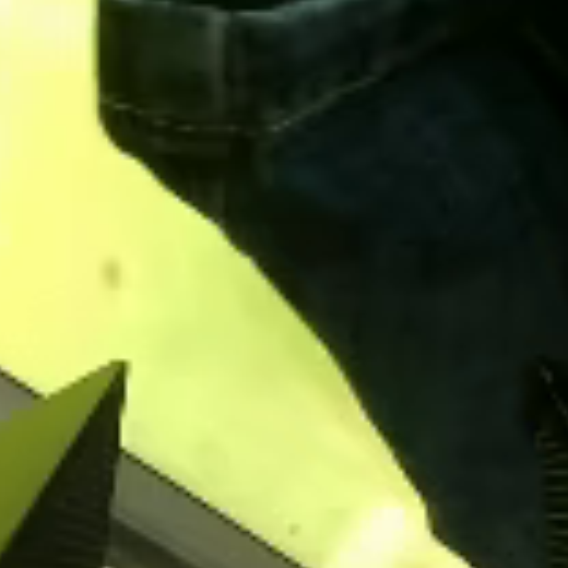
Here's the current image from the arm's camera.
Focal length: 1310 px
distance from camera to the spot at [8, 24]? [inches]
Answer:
10.4in.
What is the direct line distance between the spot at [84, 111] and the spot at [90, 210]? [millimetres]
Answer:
22mm.
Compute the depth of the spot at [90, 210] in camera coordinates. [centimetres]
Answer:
28.8cm.
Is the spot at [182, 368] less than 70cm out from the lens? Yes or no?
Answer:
Yes.
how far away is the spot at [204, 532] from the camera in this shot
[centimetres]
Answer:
33.3cm.
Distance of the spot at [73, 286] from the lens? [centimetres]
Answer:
29.3cm.
